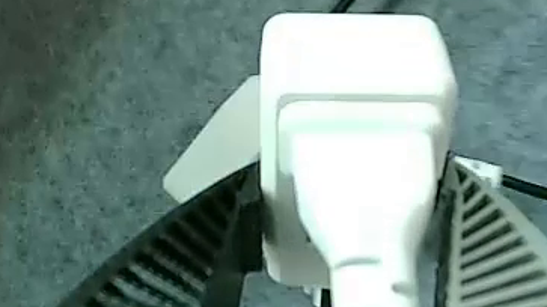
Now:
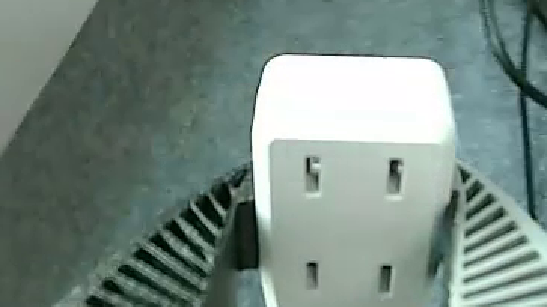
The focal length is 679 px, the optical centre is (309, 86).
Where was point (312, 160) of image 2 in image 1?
moved
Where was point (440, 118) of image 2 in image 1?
moved
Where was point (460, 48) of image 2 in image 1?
out of view
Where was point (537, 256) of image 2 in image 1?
on the gripper
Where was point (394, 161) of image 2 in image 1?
moved
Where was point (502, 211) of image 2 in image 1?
on the gripper
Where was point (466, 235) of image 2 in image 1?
on the gripper
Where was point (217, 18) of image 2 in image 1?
out of view
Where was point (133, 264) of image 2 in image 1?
on the gripper
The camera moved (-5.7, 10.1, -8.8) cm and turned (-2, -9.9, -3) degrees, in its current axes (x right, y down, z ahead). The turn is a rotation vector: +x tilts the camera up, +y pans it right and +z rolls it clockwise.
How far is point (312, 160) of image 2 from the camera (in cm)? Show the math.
In image 1: it moved, so can't triangulate
Depth ≈ 11.1 cm
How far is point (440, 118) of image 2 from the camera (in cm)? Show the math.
In image 1: it moved, so can't triangulate
Depth ≈ 10.8 cm
